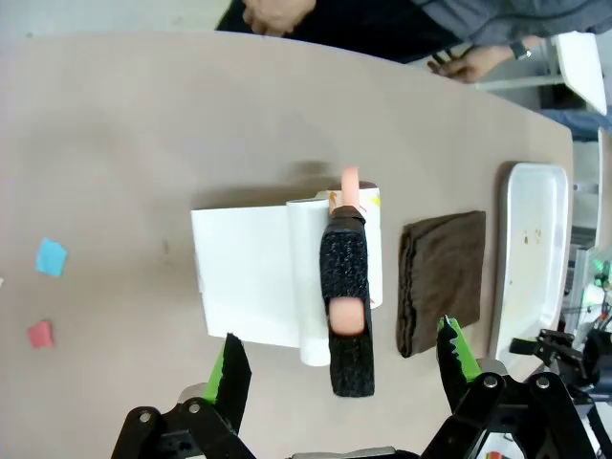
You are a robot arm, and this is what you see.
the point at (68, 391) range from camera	21.3 cm
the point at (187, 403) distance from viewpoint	9.7 cm
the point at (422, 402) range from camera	45.3 cm
